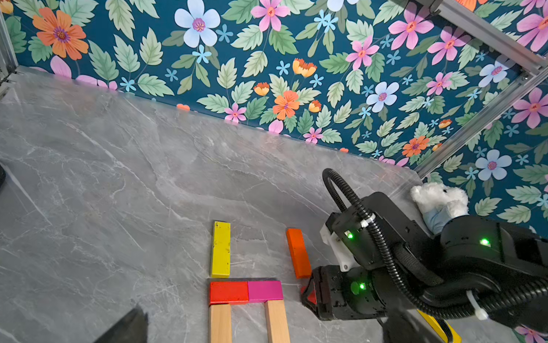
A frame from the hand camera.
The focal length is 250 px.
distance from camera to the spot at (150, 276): 352 mm
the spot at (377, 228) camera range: 247 mm
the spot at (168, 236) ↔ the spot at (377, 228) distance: 318 mm
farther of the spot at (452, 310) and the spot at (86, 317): the spot at (86, 317)
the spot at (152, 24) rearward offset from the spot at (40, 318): 213 mm
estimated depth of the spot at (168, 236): 398 mm
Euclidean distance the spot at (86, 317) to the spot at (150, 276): 81 mm
